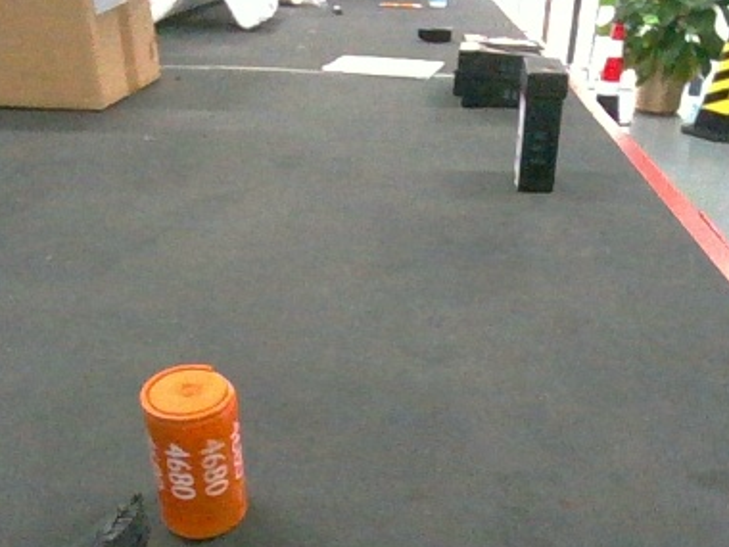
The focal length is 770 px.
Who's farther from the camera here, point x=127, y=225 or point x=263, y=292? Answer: point x=127, y=225
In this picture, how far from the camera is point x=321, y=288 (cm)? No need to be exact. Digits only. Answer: 66
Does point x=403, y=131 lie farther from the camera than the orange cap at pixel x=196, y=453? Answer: Yes
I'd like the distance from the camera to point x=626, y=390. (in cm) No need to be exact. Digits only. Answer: 53
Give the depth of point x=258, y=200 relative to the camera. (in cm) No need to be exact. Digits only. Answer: 87
